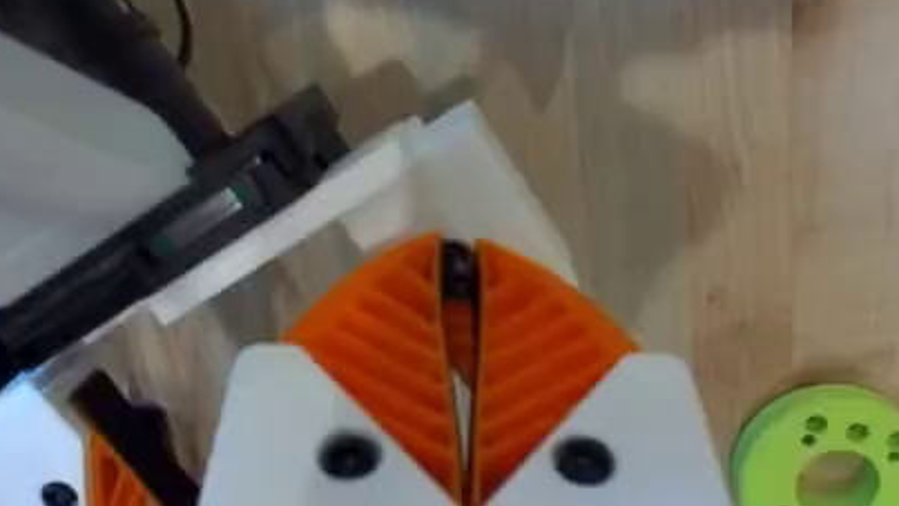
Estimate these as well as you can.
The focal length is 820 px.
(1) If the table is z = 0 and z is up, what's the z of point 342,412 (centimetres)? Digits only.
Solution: 26.2
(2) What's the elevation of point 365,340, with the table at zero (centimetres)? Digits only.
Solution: 23.8
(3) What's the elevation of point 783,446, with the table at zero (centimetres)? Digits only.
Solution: 2.1
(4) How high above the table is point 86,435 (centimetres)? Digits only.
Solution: 17.6
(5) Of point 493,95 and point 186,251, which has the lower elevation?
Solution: point 493,95
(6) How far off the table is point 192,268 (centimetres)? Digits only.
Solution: 19.3
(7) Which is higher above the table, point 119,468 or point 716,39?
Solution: point 119,468
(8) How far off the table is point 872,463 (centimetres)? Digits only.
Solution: 1.8
